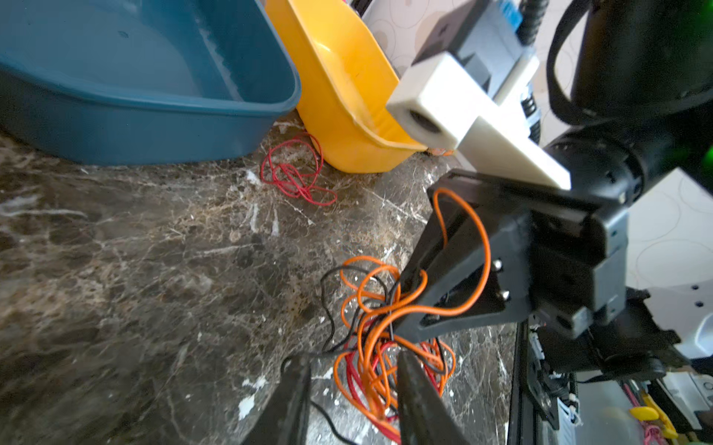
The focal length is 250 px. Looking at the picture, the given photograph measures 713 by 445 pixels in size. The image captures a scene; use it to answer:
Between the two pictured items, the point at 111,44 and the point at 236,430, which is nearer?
the point at 236,430

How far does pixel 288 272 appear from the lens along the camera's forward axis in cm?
18.9

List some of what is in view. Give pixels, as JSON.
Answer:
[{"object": "red cable", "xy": [295, 173]}]

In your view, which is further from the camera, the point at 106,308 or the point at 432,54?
the point at 106,308

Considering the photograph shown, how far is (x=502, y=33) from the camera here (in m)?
0.094

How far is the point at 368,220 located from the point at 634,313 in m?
0.340

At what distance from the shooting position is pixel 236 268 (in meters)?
0.166

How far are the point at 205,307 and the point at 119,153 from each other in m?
0.091

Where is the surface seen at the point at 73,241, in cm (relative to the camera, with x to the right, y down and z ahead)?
(-13.8, 0.9, 12.3)

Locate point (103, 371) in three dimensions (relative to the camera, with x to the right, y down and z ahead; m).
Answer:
(-0.111, 0.062, 0.111)

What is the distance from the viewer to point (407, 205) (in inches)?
13.68

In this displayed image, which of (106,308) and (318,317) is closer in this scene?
(106,308)

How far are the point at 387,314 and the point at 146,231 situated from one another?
0.144 metres

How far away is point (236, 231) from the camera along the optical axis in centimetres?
17.7

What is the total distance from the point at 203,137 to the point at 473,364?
330 millimetres

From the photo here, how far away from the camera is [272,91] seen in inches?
8.02

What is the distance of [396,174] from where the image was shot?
367 millimetres

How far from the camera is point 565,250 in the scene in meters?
0.114
